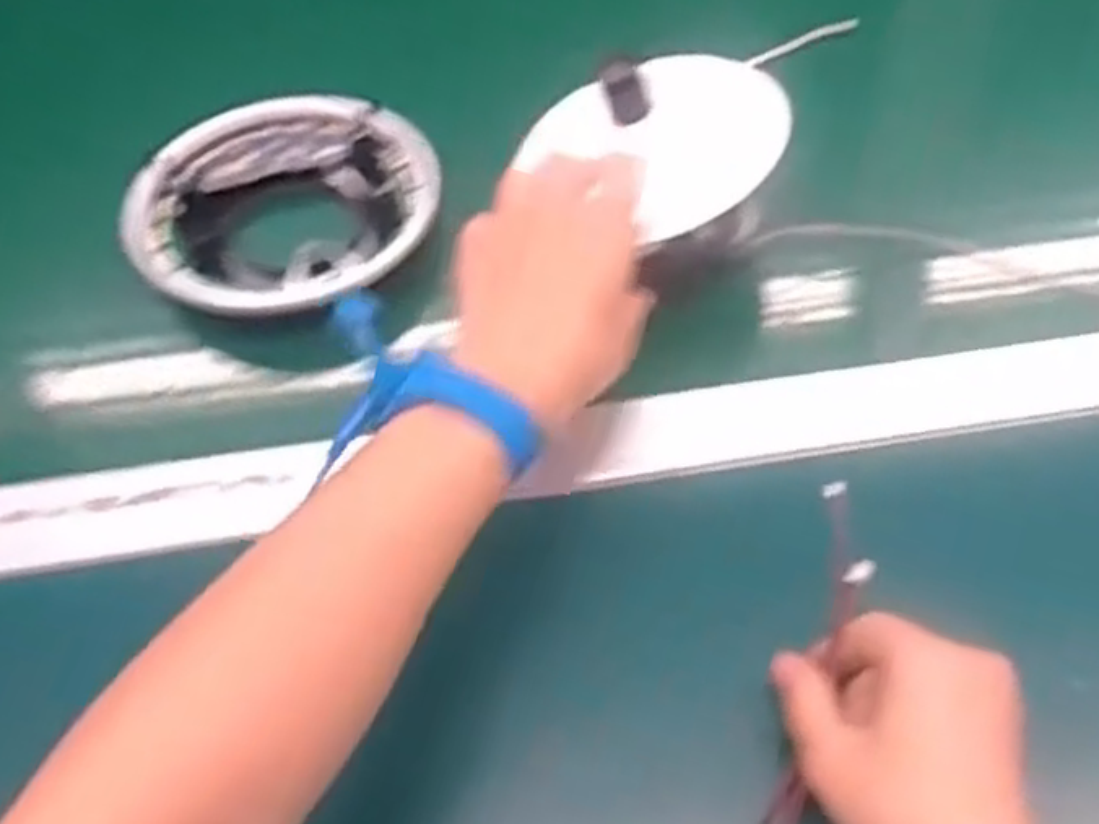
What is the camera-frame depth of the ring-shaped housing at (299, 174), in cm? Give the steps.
Opposite edges: (120, 204), (441, 204)
Actual size across the view ≈ 15.2 cm
Size in pixels = 441 - 120 = 321 px
Focal length ≈ 1140 px
Distance from the camera = focal length × actual size / size in pixels = 1140 × 15.2 / 321 = 54.0 cm
